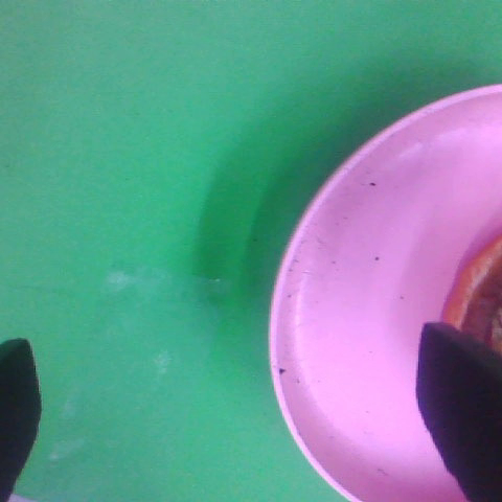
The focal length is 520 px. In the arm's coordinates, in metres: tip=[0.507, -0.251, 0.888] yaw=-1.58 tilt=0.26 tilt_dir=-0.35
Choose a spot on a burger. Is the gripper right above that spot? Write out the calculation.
Burger: at (500, 272)
Where the gripper would land: (187, 266)
Gap right in the picture: about 0.140 m
Gap up in the picture: about 0.001 m
Picture right, in the arm's axes = (cos(yaw), sin(yaw)) = (cos(-1.58), sin(-1.58)) = (-0.009, -1.000)
Picture up, in the arm's axes = (-sin(yaw), cos(yaw)) = (1.000, -0.009)
Move = gap right * picture right + gap up * picture up = 0.140 * (-0.009, -1.000) + 0.001 * (1.000, -0.009) = (0.000, -0.140) m
Goal = tip + move = (0.507, -0.251) + (0.000, -0.140) = (0.507, -0.391) m
Length of the move = sqrt(0.000^2 + (-0.140)^2) = 0.140 m
Lined up (within 0.02 m)? 0.140 >= 0.02, so no
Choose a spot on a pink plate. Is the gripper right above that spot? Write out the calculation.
Pink plate: at (354, 314)
Where the gripper would land: (187, 266)
Gap right in the picture: about 0.077 m
Gap up in the picture: about -0.021 m
Picture right, in the arm's axes = (cos(yaw), sin(yaw)) = (cos(-1.58), sin(-1.58)) = (-0.009, -1.000)
Picture up, in the arm's axes = (-sin(yaw), cos(yaw)) = (1.000, -0.009)
Move = gap right * picture right + gap up * picture up = 0.077 * (-0.009, -1.000) + (-0.021) * (1.000, -0.009) = (-0.022, -0.077) m
Goal = tip + move = (0.507, -0.251) + (-0.022, -0.077) = (0.485, -0.328) m
Length of the move = sqrt((-0.022)^2 + (-0.077)^2) = 0.080 m
Lined up (within 0.02 m)? 0.080 >= 0.02, so no
